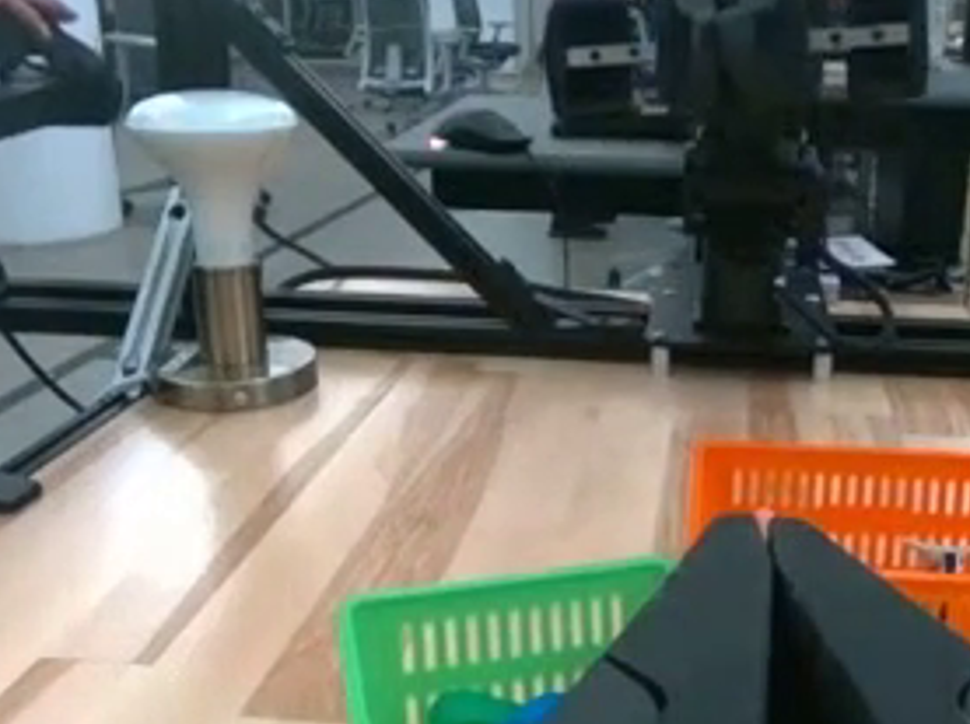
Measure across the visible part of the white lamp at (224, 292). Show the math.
True size ≈ 18.0 cm
Endpoints: (209, 93), (234, 407)
Size in the image = √((234 − 209)² + (407 − 93)²) = 315 px
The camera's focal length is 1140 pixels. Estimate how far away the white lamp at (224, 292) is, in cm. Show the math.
Depth = focal length × true size ÷ size in the image = 1140 × 18.0 ÷ 315 = 65.1 cm
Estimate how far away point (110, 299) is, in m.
0.793
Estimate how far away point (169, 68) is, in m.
0.710
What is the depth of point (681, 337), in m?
0.751
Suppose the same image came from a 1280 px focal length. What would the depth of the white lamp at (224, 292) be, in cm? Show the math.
Depth = focal length × true size ÷ size in the image = 1280 × 18.0 ÷ 315 = 73.1 cm
